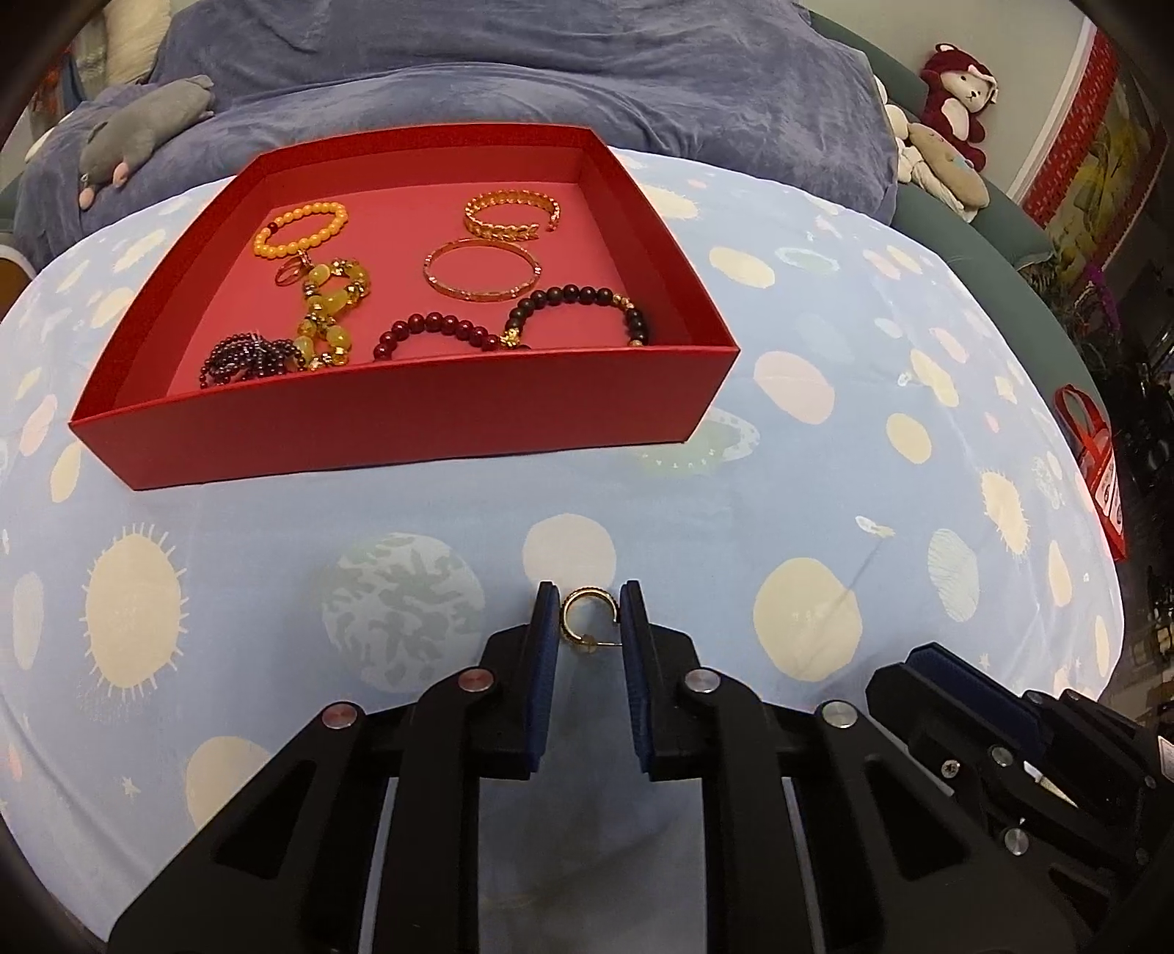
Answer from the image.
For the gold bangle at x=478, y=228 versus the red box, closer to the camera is the red box.
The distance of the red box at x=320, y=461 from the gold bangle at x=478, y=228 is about 6.5 inches.
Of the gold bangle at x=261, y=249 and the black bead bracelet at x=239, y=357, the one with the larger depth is the gold bangle.
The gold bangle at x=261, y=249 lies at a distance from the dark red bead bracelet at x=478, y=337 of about 6.8 inches.
